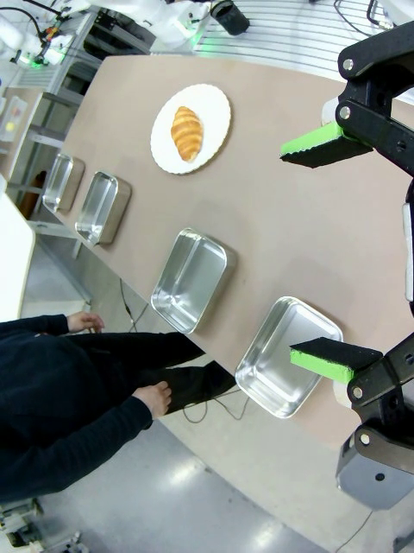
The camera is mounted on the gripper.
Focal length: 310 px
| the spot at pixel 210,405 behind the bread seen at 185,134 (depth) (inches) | 41.7 |
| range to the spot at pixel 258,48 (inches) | 28.7 |
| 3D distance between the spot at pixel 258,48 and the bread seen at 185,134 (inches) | 16.2 |
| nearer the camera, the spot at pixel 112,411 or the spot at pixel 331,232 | spot at pixel 331,232 |
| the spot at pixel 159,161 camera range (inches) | 27.3 |
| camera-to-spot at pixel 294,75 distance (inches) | 20.7 |
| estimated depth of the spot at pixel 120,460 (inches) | 83.7 |
